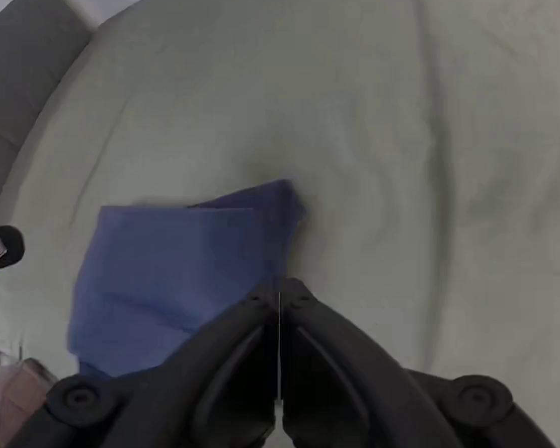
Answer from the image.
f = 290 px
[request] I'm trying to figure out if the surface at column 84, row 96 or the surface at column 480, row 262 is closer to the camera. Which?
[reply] surface at column 480, row 262
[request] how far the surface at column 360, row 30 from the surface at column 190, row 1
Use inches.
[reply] 19.8
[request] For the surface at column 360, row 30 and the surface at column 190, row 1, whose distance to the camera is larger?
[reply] surface at column 190, row 1
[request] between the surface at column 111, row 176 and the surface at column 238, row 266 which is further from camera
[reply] surface at column 111, row 176
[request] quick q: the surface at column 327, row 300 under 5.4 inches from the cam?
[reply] no
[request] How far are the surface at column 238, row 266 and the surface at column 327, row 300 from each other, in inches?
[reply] 2.9
